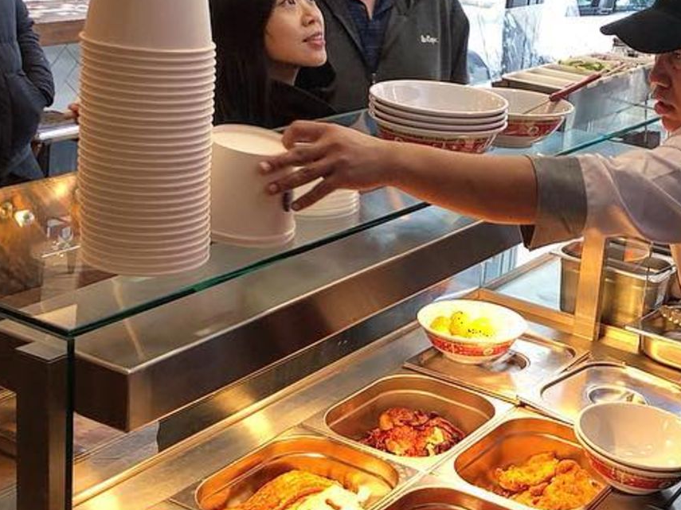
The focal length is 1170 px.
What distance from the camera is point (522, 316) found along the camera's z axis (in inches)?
110

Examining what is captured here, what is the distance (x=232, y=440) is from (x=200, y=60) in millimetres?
1069

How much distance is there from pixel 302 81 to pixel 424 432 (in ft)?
3.09

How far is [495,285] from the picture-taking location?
2907mm

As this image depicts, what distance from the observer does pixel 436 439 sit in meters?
2.31

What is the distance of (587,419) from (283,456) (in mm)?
572

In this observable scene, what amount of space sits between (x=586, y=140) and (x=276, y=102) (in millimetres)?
752

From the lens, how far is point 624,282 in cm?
266

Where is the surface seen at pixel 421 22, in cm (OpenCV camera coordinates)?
(22, -62, 307)

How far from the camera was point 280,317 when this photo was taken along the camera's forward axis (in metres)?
1.55

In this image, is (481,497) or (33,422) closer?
(33,422)

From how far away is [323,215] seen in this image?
1.66 m

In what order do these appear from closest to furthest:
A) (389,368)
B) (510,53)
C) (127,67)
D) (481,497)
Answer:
(127,67), (481,497), (389,368), (510,53)

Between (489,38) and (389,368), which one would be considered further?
(489,38)

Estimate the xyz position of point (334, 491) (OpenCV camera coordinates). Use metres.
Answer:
(-0.01, 0.42, 2.12)

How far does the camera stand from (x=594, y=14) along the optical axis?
19.1ft

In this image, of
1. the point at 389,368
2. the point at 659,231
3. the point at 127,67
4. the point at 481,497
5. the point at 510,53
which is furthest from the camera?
the point at 510,53

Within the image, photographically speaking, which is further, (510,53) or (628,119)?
(510,53)

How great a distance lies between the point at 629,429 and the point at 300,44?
1.02 meters

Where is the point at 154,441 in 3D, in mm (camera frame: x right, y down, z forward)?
(-322, 327, 2126)

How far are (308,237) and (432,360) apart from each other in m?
1.03

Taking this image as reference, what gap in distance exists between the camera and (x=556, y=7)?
4.04m

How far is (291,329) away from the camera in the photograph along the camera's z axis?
157 centimetres
